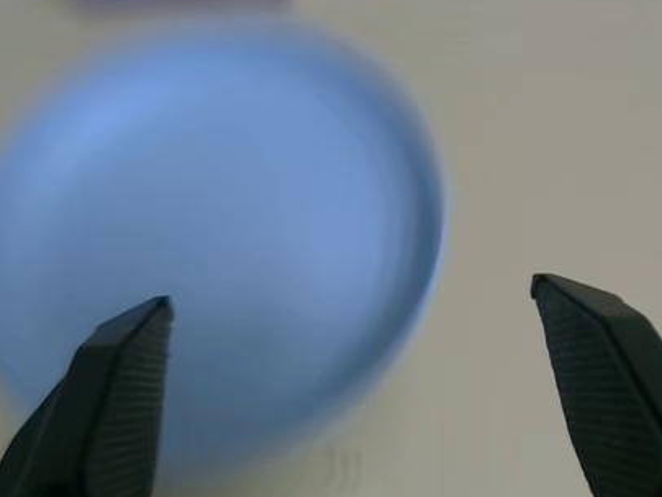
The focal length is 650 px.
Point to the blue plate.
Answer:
(205, 237)

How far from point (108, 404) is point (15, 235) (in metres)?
0.209

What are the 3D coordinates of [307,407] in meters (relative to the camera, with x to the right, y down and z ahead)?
(-0.009, 0.060, 0.240)

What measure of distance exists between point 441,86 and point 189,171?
123 mm

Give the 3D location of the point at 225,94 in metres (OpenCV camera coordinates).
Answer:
(-0.049, -0.072, 0.302)

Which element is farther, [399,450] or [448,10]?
[448,10]

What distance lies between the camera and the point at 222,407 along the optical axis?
0.249 metres

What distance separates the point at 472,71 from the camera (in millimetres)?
309

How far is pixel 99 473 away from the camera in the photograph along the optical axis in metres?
0.084

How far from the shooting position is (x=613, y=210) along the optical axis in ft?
0.913

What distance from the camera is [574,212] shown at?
0.917 feet

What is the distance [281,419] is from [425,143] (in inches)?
4.98

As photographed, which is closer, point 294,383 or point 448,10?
point 294,383

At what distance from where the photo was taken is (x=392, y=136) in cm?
28.3

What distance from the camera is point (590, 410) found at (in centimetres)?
10.0

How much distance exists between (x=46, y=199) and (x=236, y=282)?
0.312 ft

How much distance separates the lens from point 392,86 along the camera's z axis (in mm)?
283
